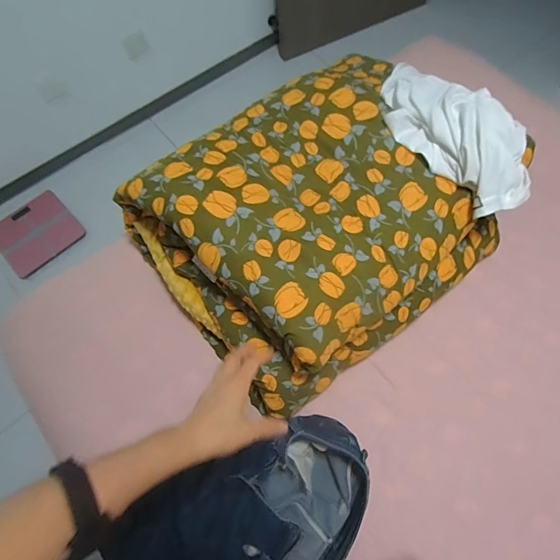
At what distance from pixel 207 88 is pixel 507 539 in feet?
5.87

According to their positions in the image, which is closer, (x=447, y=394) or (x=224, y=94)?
(x=447, y=394)

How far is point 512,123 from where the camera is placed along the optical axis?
722 millimetres

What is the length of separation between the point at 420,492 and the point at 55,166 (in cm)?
163.3

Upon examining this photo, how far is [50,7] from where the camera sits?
3.819 ft

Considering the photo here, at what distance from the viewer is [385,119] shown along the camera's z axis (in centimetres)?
73.5

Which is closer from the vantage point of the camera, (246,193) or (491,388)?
(246,193)

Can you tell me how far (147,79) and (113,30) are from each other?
0.774ft

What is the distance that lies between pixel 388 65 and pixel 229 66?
1.10 metres

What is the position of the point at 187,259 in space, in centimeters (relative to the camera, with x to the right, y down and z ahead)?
(-17.6, -3.9, 77.4)

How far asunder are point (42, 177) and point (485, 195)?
1562 millimetres

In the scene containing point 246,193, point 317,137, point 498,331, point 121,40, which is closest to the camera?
point 246,193

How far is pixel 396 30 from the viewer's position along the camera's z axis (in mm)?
1863

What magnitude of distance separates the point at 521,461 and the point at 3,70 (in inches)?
65.72

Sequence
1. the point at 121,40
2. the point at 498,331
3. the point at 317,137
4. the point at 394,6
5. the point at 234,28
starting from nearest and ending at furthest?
the point at 317,137
the point at 498,331
the point at 121,40
the point at 234,28
the point at 394,6

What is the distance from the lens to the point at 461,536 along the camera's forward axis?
2.375 feet

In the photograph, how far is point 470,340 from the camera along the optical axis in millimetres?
855

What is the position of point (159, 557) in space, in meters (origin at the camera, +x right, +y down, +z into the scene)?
(-0.199, 0.458, 0.673)

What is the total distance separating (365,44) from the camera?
1.82 m

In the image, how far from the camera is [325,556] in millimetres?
699

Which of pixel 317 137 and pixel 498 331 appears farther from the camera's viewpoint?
pixel 498 331

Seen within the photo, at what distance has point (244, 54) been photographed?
1.77m

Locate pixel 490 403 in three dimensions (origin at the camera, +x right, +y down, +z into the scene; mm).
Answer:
(423, 247, 819)
